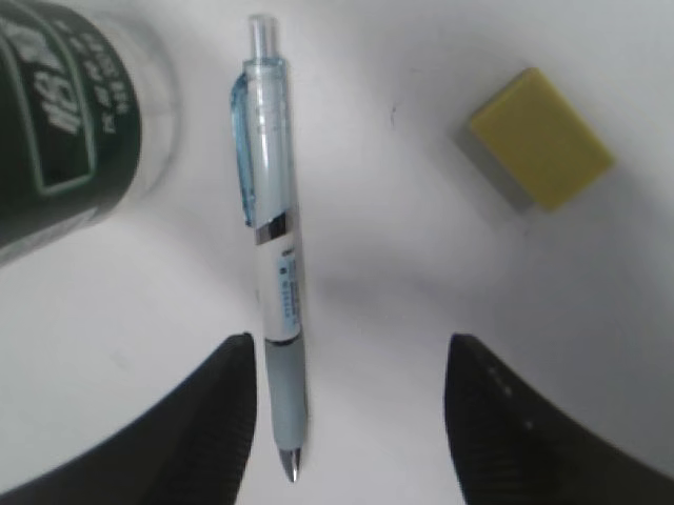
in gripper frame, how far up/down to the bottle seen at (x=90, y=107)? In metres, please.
up 0.059 m

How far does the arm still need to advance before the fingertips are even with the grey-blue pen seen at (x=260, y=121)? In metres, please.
~0.046 m

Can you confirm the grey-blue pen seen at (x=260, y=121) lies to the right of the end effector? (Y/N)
N

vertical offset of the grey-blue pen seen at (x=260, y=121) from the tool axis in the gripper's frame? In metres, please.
up 0.050 m

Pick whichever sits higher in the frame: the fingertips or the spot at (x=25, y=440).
the fingertips

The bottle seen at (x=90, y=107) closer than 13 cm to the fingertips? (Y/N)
Y

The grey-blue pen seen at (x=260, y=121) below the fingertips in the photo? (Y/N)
N

